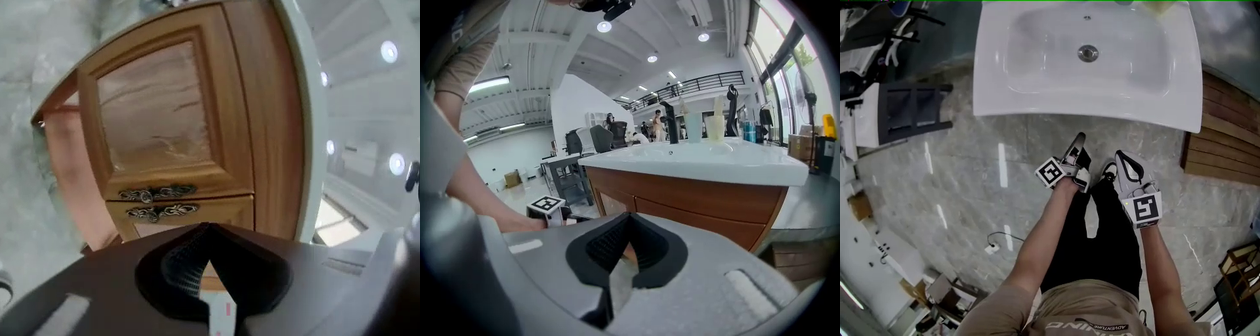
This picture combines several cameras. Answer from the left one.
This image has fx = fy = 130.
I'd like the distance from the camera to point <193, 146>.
Estimated at 156 mm.

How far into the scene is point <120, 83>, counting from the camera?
148 mm or so.

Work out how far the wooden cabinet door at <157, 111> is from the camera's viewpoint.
151 mm, roughly.

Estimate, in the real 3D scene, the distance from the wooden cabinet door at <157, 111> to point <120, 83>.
Close to 85 mm.

